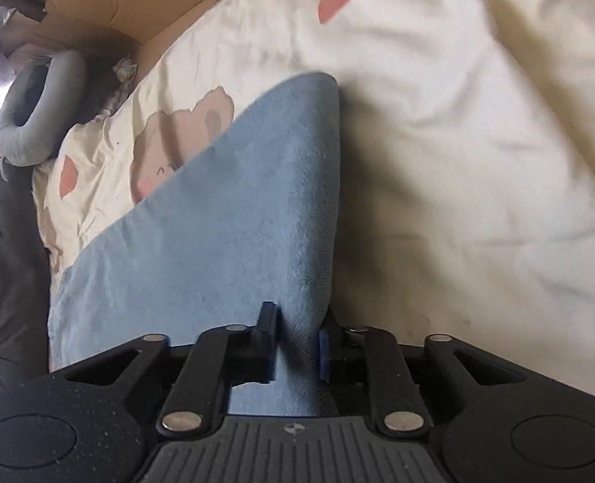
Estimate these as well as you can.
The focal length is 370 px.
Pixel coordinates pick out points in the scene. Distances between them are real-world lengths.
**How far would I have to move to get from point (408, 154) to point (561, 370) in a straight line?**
about 11.6 cm

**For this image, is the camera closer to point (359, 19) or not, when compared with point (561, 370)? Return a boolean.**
false

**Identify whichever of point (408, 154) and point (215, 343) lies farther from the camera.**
point (408, 154)

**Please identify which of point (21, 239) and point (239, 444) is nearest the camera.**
point (239, 444)

